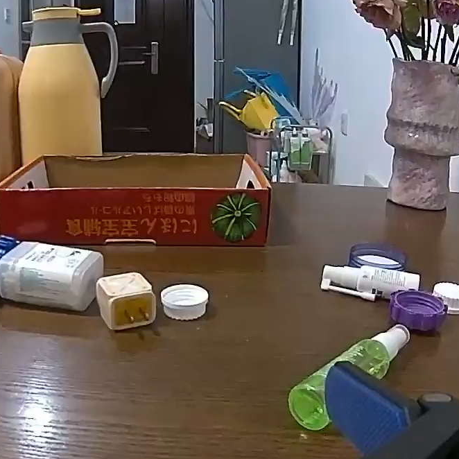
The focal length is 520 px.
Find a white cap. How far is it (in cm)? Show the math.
Pixel: (184, 301)
Opposite edges: (160, 302), (209, 302)
Size in pixels = 209 - 160 = 49 px
True size ≈ 4.2 cm
Distance from the camera = focal length * true size / size in pixels = 520 * 4.2 / 49 = 44.6 cm
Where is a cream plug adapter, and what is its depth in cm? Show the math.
Pixel: (127, 301)
Opposite edges: (98, 306), (155, 296)
Size in pixels = sqrt((155 - 98)^2 + (306 - 296)^2) = 58 px
True size ≈ 4.8 cm
Distance from the camera = focal length * true size / size in pixels = 520 * 4.8 / 58 = 43.0 cm
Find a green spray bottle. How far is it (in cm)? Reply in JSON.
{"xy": [311, 398], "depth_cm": 30.0}
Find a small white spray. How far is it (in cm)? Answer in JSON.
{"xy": [369, 281], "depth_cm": 46.5}
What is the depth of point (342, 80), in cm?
208.2
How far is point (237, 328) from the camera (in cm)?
42.8
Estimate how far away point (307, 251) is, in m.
0.595
